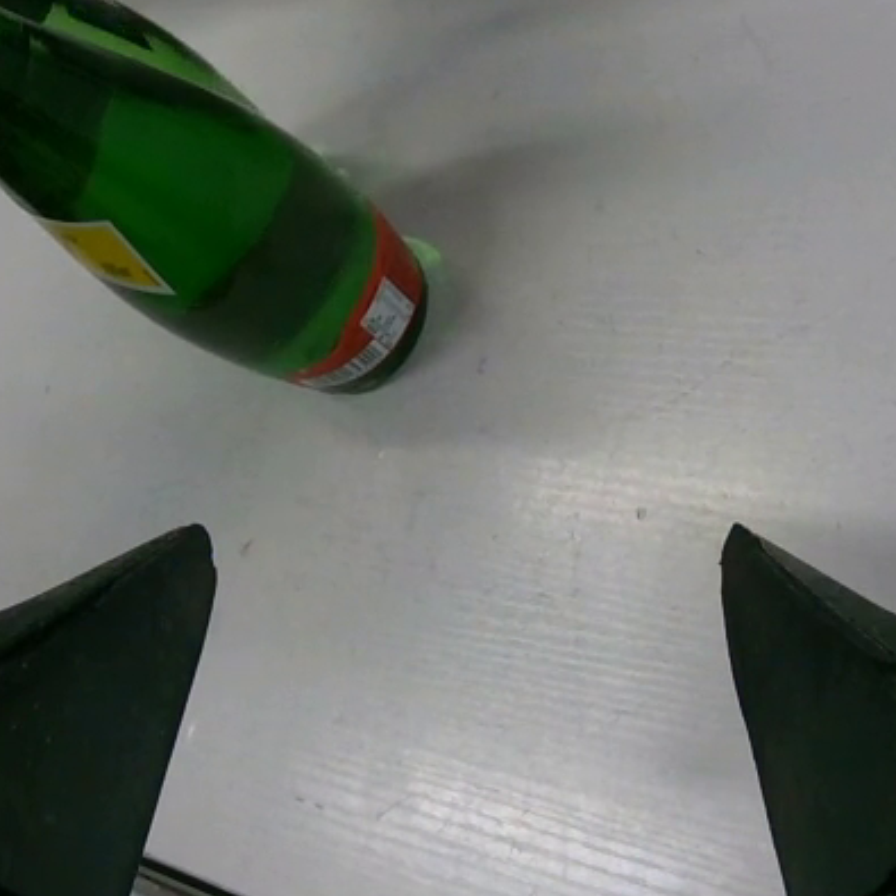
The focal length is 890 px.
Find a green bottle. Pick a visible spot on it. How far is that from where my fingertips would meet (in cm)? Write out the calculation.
Where the fingertips would meet: pixel (463, 555), depth ≈ 14.9 cm
Green bottle: pixel (182, 198), depth ≈ 21.7 cm
Forward = object depth - fingertip depth = 21.7 - 14.9 = 6.8 cm
Right of the fingertips ≈ -7.1 cm
Down from the fingertips ≈ -7.9 cm
Distance = sqrt(forward^2 + right^2 + down^2) = sqrt(6.8^2 + (-7.1)^2 + (-7.9)^2) = 12.6 cm
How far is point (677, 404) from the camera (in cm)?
25.6
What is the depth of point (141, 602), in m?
0.121
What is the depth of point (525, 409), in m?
0.279
